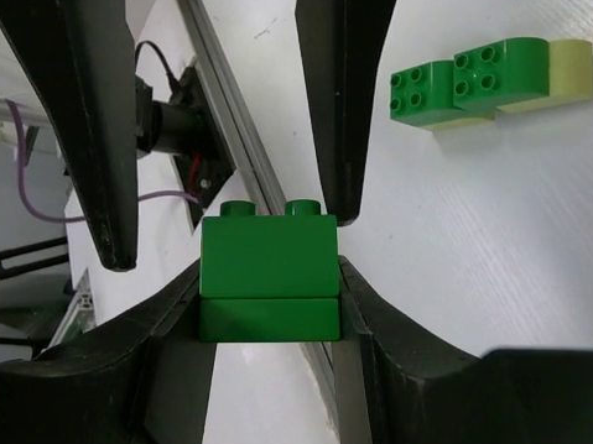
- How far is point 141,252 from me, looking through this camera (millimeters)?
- Roughly 746 mm.
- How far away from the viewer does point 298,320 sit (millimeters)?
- 107 mm, roughly.
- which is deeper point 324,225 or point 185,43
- Probably point 185,43.
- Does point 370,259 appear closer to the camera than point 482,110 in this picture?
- no
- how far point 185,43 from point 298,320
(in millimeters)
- Approximately 638 mm.
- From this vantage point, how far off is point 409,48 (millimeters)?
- Estimated at 372 mm.
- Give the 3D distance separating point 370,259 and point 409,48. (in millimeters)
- 168 mm
